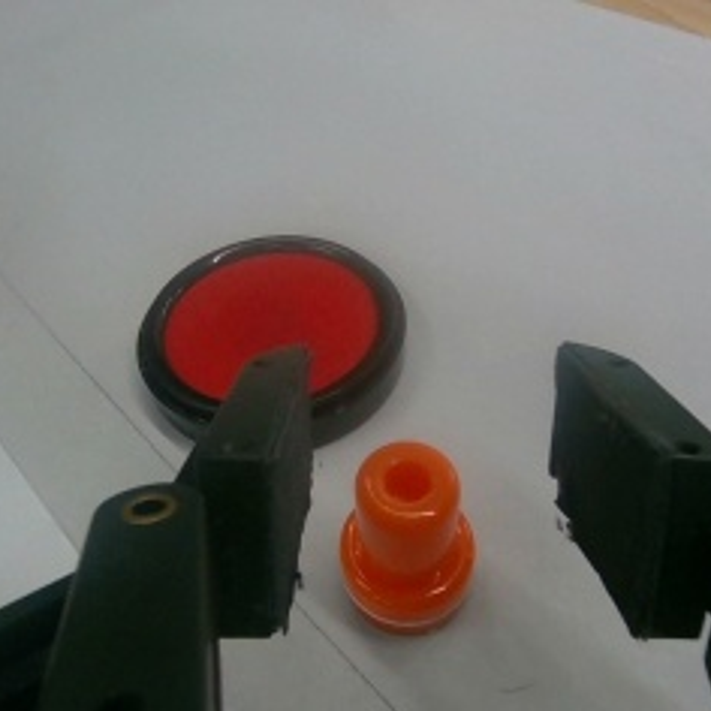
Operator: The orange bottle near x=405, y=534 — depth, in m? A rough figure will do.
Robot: 0.11
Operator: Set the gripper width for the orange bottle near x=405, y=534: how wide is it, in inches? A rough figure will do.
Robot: 1
